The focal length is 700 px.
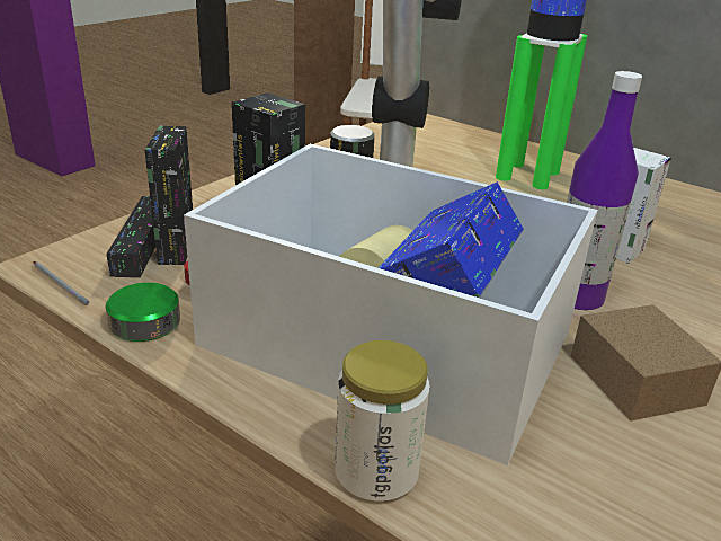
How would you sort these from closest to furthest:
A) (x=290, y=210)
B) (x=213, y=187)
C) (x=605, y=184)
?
(x=605, y=184) < (x=290, y=210) < (x=213, y=187)

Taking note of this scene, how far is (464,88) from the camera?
1.549 m

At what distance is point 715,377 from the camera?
0.752 m

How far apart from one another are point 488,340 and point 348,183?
374 mm

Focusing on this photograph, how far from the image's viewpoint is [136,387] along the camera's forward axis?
1.779 meters

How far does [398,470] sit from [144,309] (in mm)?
377

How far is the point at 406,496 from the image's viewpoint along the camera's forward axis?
2.107 ft

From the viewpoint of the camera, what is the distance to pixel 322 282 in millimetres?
690

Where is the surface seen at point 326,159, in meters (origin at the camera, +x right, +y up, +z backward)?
(-0.046, 0.147, -0.930)

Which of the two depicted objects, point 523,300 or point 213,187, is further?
point 213,187

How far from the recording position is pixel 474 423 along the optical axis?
2.224 ft

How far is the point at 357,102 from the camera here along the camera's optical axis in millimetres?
2429

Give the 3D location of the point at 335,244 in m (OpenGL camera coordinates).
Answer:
(-0.036, 0.037, -0.985)

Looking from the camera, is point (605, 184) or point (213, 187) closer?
point (605, 184)

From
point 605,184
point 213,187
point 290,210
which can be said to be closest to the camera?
point 605,184

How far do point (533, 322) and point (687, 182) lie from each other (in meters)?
0.899

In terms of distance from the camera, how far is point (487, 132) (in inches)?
60.59

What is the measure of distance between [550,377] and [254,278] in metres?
0.355

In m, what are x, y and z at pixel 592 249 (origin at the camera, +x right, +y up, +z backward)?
(0.292, 0.026, -0.886)

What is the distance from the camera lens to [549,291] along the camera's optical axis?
0.639 metres

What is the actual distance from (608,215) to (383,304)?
1.172 ft

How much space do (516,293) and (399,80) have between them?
352 mm
